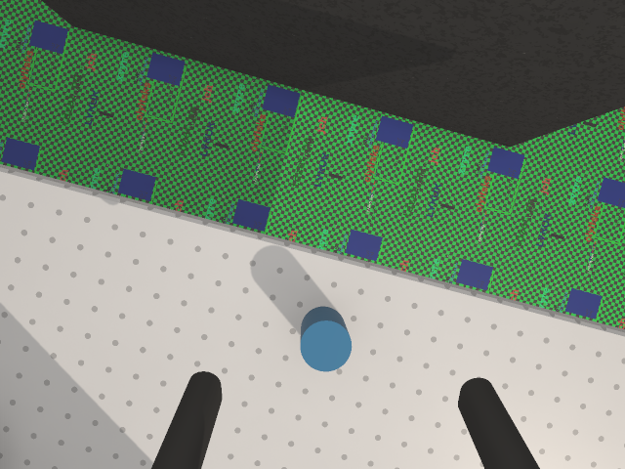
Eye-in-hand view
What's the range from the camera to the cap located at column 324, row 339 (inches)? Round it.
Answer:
7
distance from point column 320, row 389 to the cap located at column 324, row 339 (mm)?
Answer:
48
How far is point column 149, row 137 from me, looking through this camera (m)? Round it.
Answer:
0.95
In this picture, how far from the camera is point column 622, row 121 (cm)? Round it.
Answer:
97
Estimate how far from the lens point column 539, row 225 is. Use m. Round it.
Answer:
0.98
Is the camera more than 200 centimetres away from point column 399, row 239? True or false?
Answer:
false
